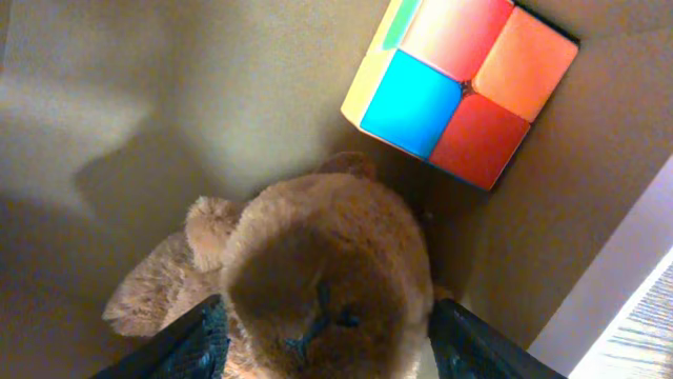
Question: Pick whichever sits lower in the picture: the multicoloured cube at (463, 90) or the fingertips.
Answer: the fingertips

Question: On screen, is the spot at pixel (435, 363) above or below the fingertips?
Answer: below

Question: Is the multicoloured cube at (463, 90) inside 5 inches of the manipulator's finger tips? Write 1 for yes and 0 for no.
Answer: 1

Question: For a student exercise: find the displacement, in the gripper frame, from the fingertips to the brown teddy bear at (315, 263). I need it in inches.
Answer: 0.2 inches left, 0.8 inches up and 0.2 inches back

